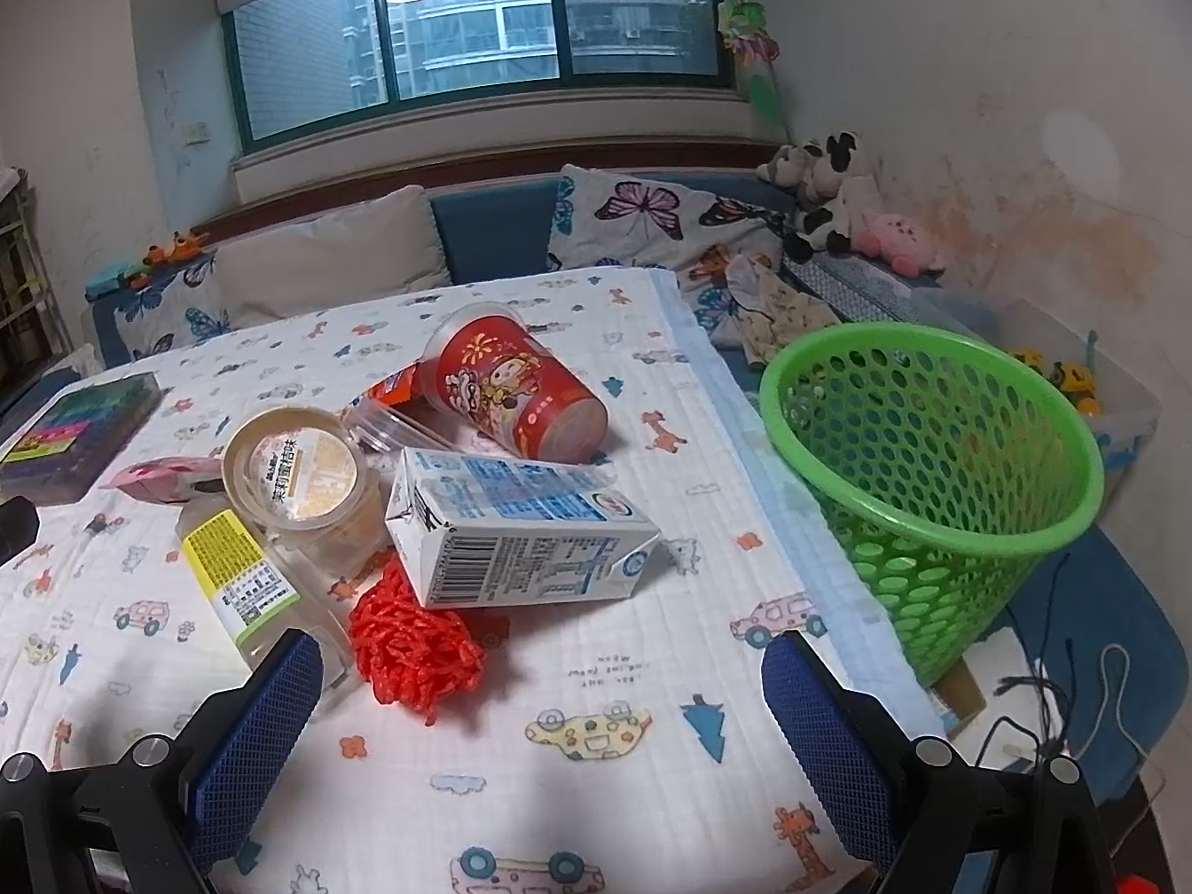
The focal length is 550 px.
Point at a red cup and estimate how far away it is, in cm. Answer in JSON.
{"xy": [485, 371], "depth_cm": 33.7}
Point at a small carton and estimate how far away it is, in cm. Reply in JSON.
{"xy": [485, 530], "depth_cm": 19.9}
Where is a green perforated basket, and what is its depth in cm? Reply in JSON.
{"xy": [948, 466], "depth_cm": 41.5}
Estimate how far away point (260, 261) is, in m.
1.182
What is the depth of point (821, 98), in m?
1.169
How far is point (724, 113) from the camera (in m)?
1.698
